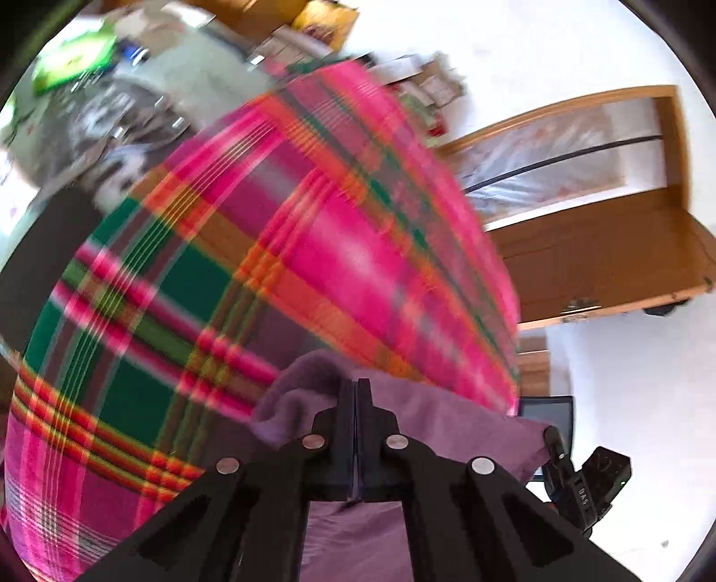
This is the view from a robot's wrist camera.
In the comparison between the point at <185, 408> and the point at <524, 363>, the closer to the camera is the point at <185, 408>.
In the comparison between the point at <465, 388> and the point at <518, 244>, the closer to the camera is the point at <465, 388>.
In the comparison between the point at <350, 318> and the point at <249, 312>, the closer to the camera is the point at <249, 312>.
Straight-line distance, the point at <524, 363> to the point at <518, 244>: 76 cm.
